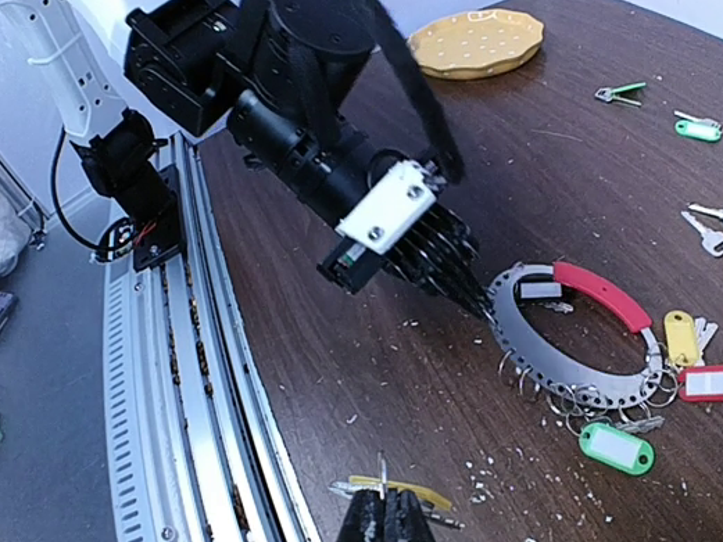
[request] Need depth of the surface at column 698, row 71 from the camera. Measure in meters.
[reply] 0.428 meters
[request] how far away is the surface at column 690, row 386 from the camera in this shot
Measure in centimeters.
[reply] 23.9 centimeters
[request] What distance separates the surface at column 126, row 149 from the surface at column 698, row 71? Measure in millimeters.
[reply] 668 millimeters
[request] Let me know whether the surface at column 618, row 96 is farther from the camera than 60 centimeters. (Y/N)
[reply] N
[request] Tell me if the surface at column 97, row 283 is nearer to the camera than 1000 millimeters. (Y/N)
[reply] Y
